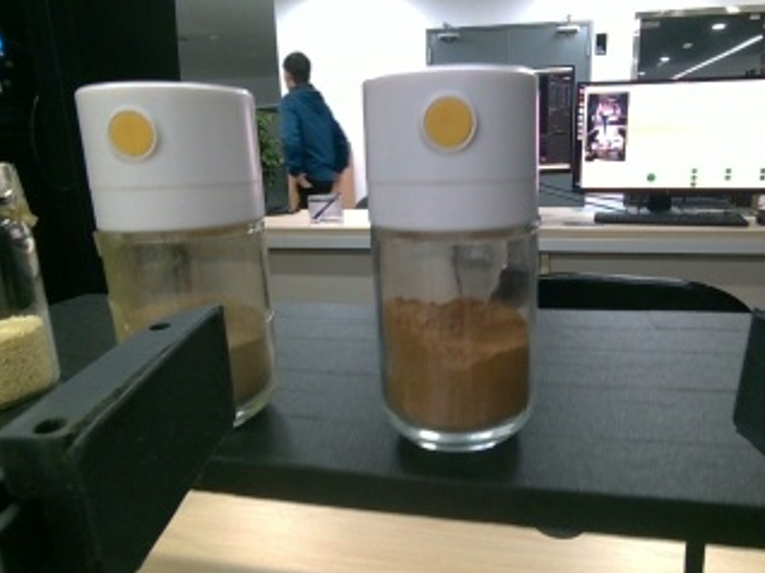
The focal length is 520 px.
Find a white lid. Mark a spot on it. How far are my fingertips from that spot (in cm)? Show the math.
Where the fingertips would meet: at (475, 317), depth: about 11.2 cm
White lid: at (167, 131), depth: about 16.9 cm
Forward = object depth - fingertip depth = 16.9 - 11.2 = 5.7 cm
Right of the fingertips: about -9.5 cm
Down from the fingertips: about -5.7 cm
Distance = sqrt(forward^2 + right^2 + down^2) = sqrt(5.7^2 + (-9.5)^2 + (-5.7)^2) = 12.5 cm
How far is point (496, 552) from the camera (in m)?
0.430
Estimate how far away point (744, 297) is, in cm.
145.7
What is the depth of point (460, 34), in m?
4.323
